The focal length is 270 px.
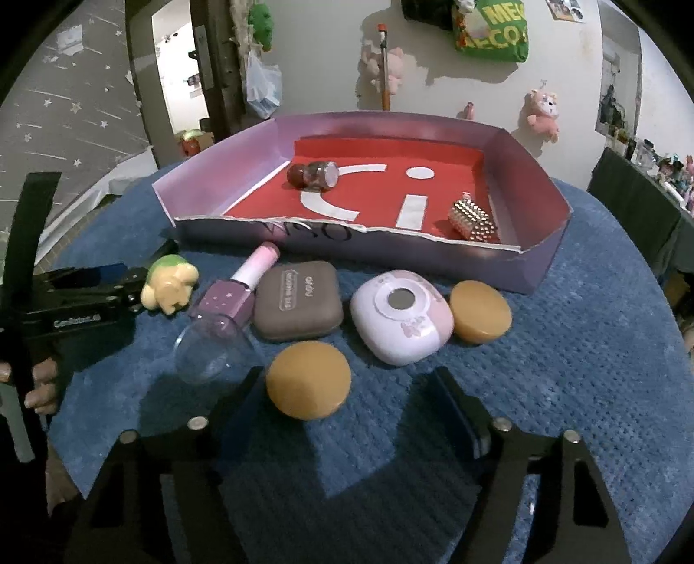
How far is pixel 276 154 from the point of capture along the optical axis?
13.49 inches

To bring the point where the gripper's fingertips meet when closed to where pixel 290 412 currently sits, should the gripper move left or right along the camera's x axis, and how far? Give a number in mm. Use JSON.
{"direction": "left", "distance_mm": 25}

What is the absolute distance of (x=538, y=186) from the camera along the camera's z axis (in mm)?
141

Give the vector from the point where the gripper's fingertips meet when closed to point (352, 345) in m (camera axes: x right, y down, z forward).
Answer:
(0.001, -0.013, 0.008)

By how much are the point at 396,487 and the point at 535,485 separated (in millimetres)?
67

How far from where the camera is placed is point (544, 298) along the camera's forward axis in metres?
0.14

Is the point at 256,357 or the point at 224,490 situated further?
the point at 256,357

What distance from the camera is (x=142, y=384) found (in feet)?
0.41

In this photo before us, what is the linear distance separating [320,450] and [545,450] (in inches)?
3.50

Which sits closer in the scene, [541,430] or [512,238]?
[541,430]

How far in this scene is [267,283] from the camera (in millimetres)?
147

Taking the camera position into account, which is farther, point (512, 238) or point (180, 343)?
point (512, 238)

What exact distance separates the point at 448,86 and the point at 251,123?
882 millimetres

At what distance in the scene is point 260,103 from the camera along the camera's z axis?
718mm

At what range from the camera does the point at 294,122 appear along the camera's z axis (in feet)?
1.00

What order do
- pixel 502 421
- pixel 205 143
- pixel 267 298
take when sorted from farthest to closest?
pixel 205 143
pixel 267 298
pixel 502 421

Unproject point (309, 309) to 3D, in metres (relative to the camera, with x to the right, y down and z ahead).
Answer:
(-0.019, 0.004, 0.133)

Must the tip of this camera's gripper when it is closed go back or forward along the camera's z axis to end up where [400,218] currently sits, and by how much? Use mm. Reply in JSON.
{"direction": "forward", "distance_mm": 83}

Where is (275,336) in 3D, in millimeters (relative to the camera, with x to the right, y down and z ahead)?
(-38, 18, 134)

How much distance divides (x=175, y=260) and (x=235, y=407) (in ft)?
0.42

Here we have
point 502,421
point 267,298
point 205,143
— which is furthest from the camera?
point 205,143

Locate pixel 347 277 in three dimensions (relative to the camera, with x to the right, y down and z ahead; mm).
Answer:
(0, -15, 170)

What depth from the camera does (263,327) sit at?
0.434 ft

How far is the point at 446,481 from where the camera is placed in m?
0.09

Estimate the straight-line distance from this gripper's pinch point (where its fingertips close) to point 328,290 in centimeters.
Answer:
4.5

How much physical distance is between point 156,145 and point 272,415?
2557mm

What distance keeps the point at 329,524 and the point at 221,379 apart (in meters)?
0.09
